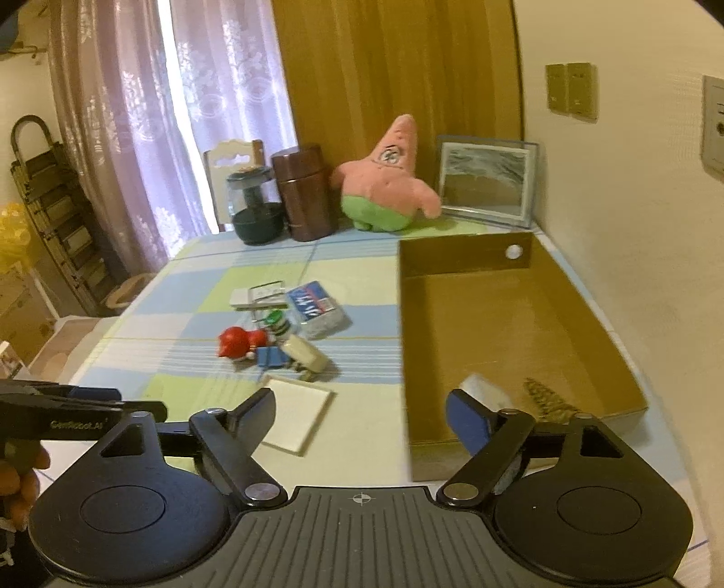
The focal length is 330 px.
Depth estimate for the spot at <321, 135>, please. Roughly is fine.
About 66 cm.
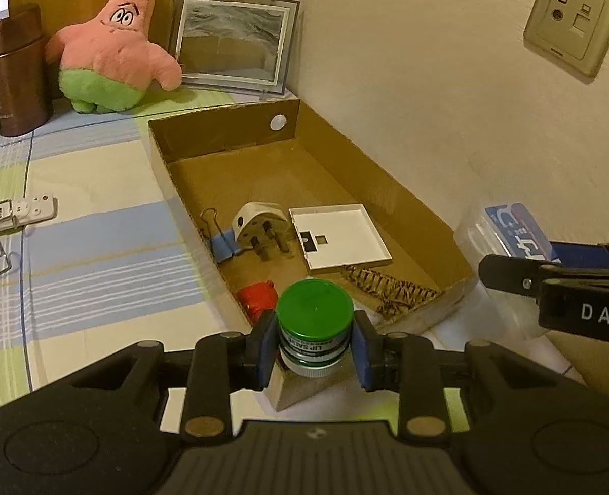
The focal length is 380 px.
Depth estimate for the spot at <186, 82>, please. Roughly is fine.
About 60 cm.
